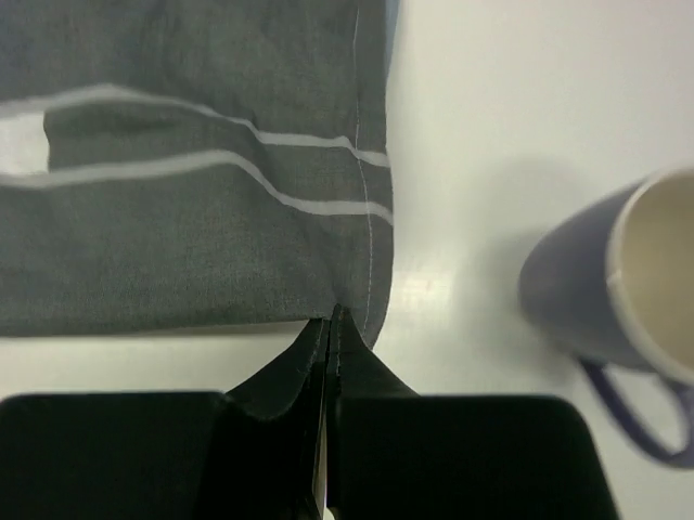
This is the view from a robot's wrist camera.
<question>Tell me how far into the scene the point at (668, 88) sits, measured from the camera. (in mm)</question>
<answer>281 mm, roughly.</answer>
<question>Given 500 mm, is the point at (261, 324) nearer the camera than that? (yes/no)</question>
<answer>Yes.</answer>
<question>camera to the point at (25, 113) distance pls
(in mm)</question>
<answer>About 244 mm.</answer>
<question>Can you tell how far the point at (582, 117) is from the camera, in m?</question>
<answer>Close to 0.272 m.</answer>
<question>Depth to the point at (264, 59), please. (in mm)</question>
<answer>Its depth is about 240 mm.</answer>
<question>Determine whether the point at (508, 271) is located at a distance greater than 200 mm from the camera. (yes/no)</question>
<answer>Yes.</answer>
